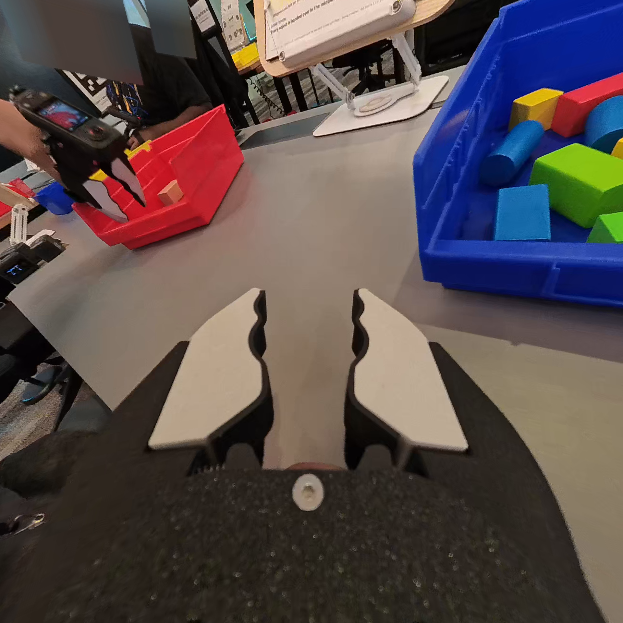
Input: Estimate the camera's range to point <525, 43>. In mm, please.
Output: 259 millimeters
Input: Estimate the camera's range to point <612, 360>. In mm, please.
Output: 137 millimeters
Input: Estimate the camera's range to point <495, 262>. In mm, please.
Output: 144 millimeters
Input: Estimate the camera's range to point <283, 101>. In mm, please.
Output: 2732 millimeters
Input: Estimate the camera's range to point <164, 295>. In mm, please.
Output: 350 millimeters
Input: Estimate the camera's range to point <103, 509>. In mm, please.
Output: 50 millimeters
